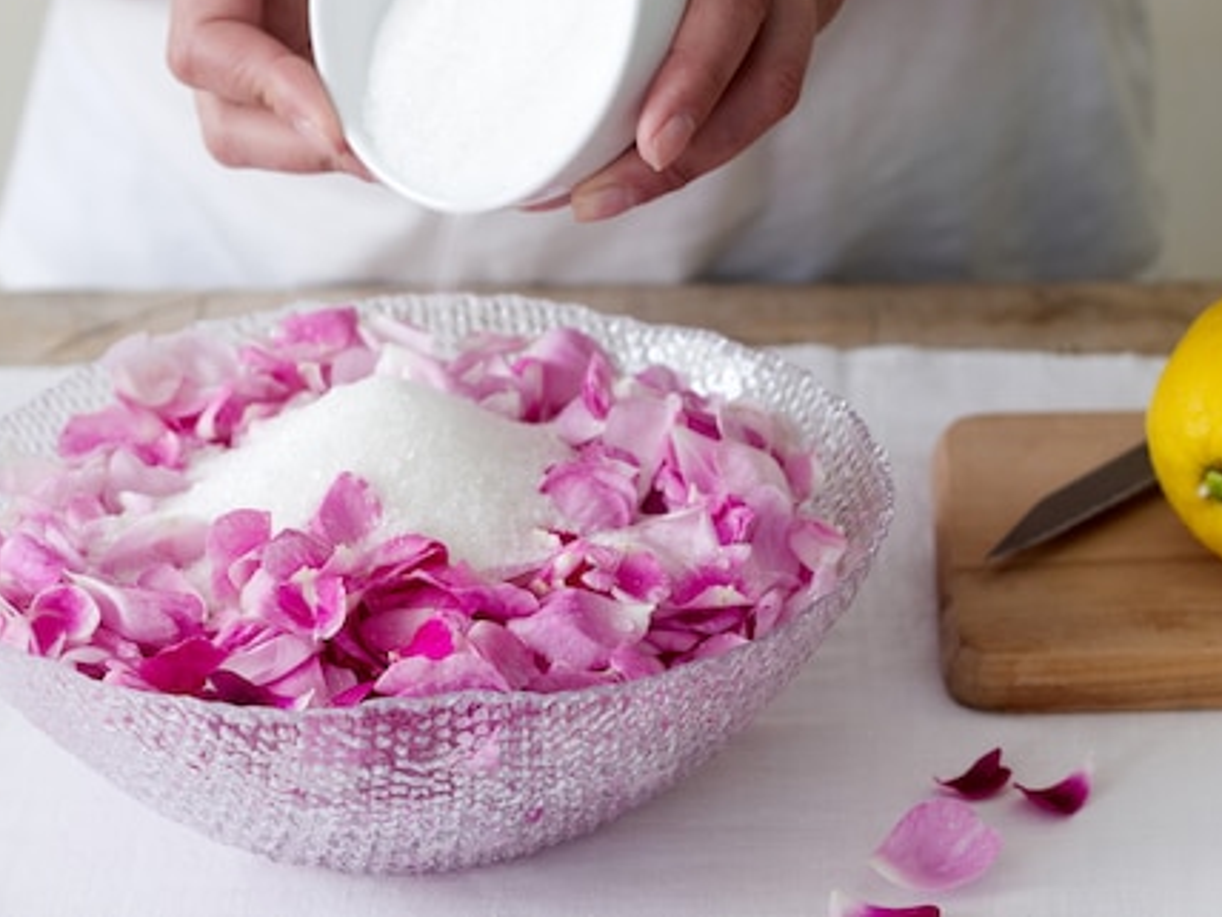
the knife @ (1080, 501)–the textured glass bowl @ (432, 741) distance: 25 cm
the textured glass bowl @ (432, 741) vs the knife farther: the knife
